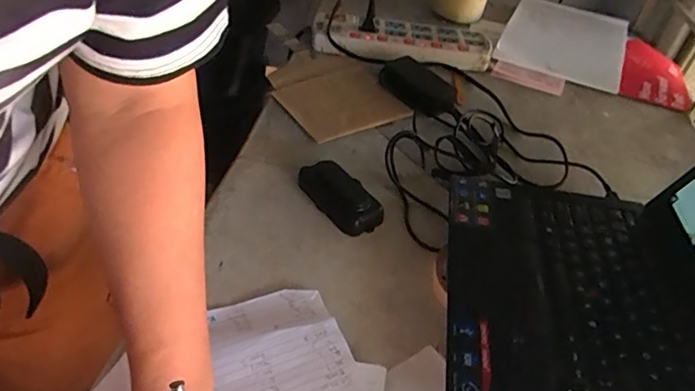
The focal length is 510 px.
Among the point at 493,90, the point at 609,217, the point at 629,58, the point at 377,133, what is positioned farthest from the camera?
the point at 629,58

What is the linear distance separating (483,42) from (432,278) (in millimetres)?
455

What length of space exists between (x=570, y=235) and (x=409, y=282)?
0.548 ft

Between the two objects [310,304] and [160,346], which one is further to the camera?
[310,304]

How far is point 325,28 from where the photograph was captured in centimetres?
75.7

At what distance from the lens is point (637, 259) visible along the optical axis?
0.480 metres

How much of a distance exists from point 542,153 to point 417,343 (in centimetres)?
32.9

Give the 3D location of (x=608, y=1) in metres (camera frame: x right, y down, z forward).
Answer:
(0.534, -0.398, 1.047)

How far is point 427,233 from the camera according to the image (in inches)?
20.77

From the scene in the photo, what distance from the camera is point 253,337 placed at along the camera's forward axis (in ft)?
1.341

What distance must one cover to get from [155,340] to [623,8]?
3.511 feet

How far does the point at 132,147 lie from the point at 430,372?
27.8 cm

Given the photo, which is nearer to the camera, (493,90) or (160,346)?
(160,346)

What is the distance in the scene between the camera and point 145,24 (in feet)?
0.894

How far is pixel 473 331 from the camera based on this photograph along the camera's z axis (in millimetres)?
400

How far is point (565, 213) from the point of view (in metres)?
0.522

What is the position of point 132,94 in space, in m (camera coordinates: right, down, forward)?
(-0.136, -0.064, 0.324)

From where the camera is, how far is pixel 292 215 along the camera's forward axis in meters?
0.541

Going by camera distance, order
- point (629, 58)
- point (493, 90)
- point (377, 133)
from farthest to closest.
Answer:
point (629, 58) → point (493, 90) → point (377, 133)

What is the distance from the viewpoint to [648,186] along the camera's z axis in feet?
1.991

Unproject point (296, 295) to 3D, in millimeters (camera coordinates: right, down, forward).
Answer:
(-45, 88, 447)

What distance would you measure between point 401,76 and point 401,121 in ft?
0.300
